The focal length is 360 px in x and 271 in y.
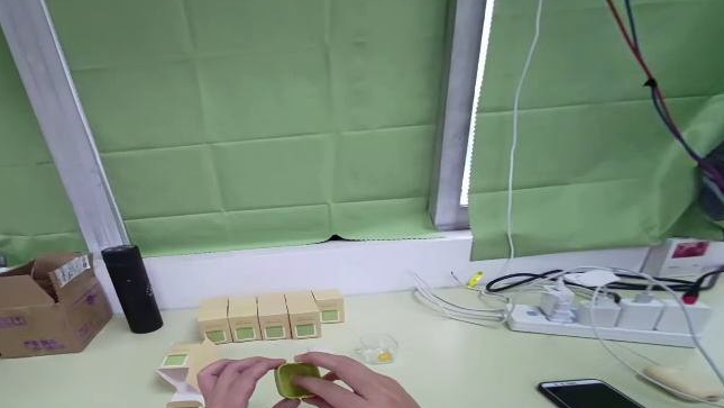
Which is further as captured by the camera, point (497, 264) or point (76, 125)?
point (497, 264)

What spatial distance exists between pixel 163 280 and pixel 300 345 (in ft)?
1.17

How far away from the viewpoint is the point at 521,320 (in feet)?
2.17

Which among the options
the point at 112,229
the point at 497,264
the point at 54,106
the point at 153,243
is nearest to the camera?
the point at 54,106

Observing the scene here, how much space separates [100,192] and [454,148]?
28.78 inches

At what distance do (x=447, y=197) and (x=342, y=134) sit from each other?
293 millimetres

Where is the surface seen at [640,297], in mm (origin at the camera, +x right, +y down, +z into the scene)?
(386, 188, 627)

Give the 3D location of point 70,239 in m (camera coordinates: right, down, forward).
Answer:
(-0.657, 0.089, 0.684)

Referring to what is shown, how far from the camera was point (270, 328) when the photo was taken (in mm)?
561

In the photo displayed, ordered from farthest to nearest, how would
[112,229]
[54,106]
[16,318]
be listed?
[112,229], [54,106], [16,318]

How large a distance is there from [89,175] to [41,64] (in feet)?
0.82

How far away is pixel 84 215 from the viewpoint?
64.9 cm

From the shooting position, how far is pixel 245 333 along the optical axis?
0.56 meters

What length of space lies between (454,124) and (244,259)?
54.2cm

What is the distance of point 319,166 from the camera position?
0.81 m

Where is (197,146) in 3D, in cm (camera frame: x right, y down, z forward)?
(-32.9, -16.0, 71.5)

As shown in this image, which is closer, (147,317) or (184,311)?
(147,317)

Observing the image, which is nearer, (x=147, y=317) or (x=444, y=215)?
(x=147, y=317)

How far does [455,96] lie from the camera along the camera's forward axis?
0.82 metres

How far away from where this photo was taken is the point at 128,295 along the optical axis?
54.4cm

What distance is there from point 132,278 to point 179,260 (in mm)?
148

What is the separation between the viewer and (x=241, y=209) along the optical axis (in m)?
0.79

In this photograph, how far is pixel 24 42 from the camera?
56.9cm
